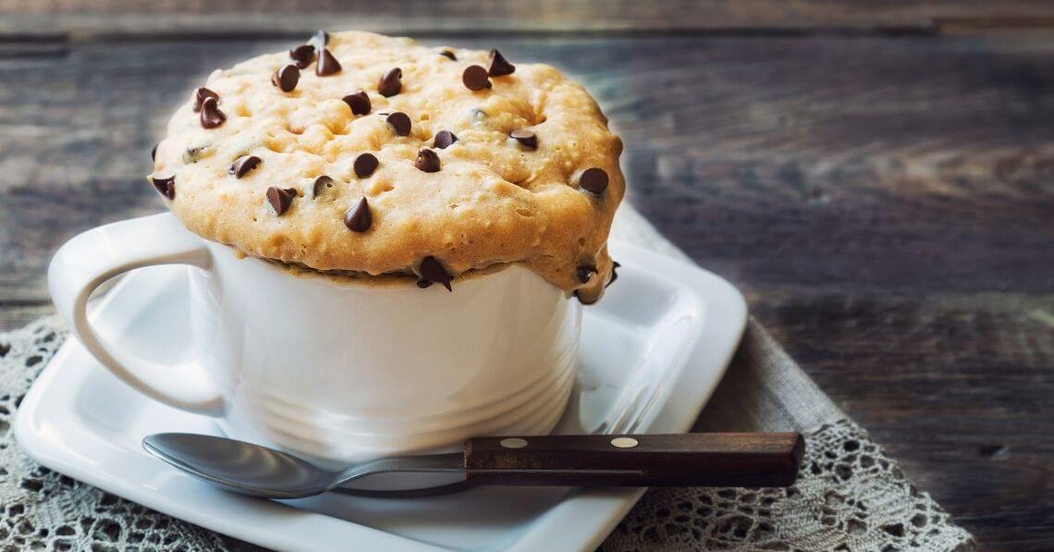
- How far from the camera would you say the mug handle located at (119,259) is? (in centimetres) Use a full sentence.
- The mug handle located at (119,259) has a depth from the camera of 38.5cm.
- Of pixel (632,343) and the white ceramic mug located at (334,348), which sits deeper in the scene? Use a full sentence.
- Between pixel (632,343) and the white ceramic mug located at (334,348), the greater distance from the camera belongs to pixel (632,343).
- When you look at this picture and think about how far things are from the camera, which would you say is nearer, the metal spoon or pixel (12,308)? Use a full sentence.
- Out of the metal spoon and pixel (12,308), closest to the camera is the metal spoon.
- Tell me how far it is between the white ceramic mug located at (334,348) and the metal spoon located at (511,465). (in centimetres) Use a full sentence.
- The white ceramic mug located at (334,348) and the metal spoon located at (511,465) sit about 5.2cm from each other.
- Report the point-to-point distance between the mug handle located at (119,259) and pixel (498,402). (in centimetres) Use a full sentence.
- A string stretched from the mug handle located at (119,259) to pixel (498,402) would measure 9.8cm.
